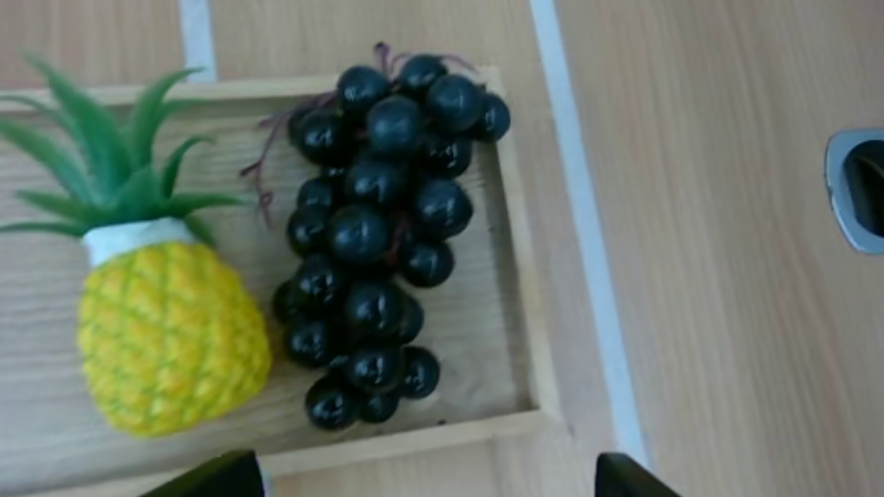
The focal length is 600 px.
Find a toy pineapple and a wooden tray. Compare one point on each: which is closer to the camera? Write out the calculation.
Toy pineapple: pixel (172, 333), depth ≈ 18.4 cm
Wooden tray: pixel (486, 333), depth ≈ 26.0 cm
Comparison: 18.4 < 26.0
Closer to the camera: toy pineapple
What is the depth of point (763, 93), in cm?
31.3
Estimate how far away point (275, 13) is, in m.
0.273
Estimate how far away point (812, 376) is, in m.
0.294
